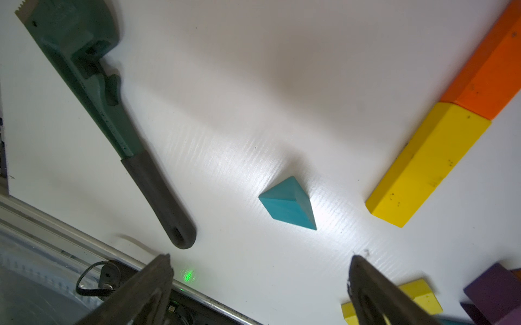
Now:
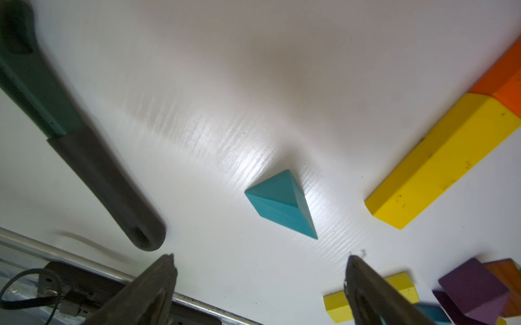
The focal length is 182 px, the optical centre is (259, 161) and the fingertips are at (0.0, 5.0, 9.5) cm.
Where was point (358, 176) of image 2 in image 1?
[355, 179]
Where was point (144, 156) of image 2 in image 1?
[182, 170]
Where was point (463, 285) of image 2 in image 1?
[491, 294]
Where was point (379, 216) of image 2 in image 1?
[377, 215]
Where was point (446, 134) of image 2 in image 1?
[423, 137]
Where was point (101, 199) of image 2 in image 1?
[152, 204]
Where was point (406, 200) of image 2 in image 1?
[399, 198]
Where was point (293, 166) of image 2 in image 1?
[297, 172]
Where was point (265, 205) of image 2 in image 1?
[274, 205]
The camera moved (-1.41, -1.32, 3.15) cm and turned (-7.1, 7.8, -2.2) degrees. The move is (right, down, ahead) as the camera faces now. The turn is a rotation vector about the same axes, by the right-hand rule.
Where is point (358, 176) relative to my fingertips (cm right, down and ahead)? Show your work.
Match in image 1: (355, 179)
Lens distortion: small
Corrected for the turn = (355, 179) rotated by (7.1, -7.8, 2.2) degrees = (325, 159)
Disparity in x = 325 − 358 = -33 px
Pixels from centre = 325 − 259 = 66 px
Depth = (focal length × move right − pixels from centre × move ahead) / disparity = (182 × (-1.41) − 66 × 3.15) / (-33) = (-256.62 − 207.9) / (-33) = -464.52 / (-33) = 14.1 cm
Right of the camera = (x − centre x) × depth / focal length = (358 − 259) × 14.1 / 182 = 7.7 cm
Down from the camera = (y − centre y) × depth / focal length = (176 − 161) × 14.1 / 182 = 1.2 cm
Offset = (right, down, depth) − fingertips = (7.7, 1.2, 14.1) − (0.0, 5.0, 9.5) = (7.7, -3.8, 4.6) cm
Between the fingers? no
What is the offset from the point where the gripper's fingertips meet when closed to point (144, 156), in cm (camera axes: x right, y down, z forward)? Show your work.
Match in image 1: (182, 170)
Lens distortion: small, but non-square pixels can throw off triangulation
Estimated depth ≈ 13.4 cm
Right of the camera = (x − centre x) × depth / focal length = (144 − 259) × 13.4 / 182 = -8.5 cm
Down from the camera = (y − centre y) × depth / focal length = (156 − 161) × 13.4 / 182 = -0.4 cm
Offset = (right, down, depth) − fingertips = (-8.5, -0.4, 13.4) − (0.0, 5.0, 9.5) = (-8.5, -5.4, 3.9) cm
Between the fingers? no
